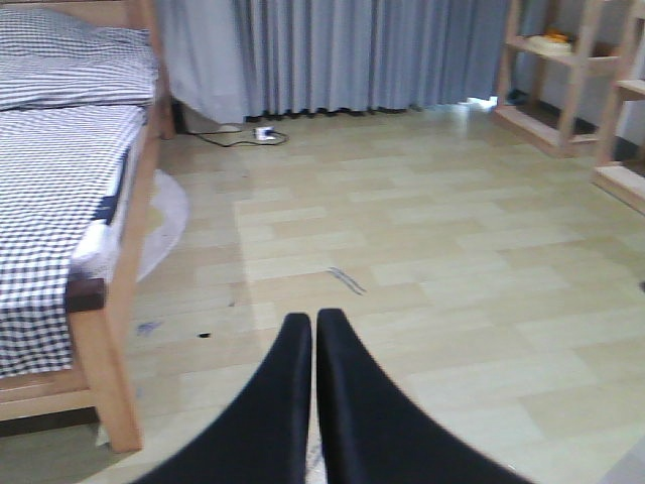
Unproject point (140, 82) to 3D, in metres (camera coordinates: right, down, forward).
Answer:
(-0.632, -0.515, 1.852)

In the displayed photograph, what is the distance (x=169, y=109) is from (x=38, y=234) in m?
1.923

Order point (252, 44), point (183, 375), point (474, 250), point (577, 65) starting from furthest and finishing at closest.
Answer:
point (252, 44), point (577, 65), point (474, 250), point (183, 375)

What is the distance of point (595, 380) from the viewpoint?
1.324 meters

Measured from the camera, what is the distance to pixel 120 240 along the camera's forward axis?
1131mm

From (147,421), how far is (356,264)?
865 mm

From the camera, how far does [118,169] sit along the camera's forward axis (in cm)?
132.3

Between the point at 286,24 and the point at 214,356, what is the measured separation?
2151 millimetres

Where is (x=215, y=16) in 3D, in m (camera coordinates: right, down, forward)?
(-0.519, -1.101, 2.696)

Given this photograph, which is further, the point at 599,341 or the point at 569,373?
the point at 599,341

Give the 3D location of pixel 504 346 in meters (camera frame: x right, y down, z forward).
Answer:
(0.548, 0.356, 1.432)

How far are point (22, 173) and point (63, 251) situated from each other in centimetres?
41.2

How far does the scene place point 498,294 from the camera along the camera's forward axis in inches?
64.40

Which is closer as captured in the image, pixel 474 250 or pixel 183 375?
pixel 183 375

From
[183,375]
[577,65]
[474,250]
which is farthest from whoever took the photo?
[577,65]

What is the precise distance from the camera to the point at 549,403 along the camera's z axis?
125.7 centimetres

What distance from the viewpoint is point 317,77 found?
3092mm

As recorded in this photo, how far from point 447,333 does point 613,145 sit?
1476 mm

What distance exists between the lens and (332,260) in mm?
1794

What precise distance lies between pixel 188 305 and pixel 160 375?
0.292 m

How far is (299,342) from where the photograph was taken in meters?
0.099

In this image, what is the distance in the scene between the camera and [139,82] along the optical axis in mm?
1849

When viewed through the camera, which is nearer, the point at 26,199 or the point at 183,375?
the point at 26,199
